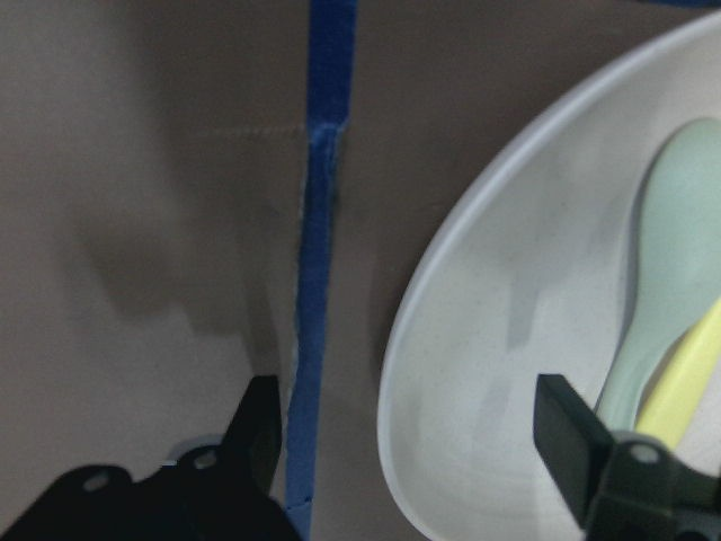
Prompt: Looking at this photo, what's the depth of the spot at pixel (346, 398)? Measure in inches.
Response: 6.7 in

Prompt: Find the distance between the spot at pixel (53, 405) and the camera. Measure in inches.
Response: 5.6 in

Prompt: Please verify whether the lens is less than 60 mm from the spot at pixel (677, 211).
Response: no

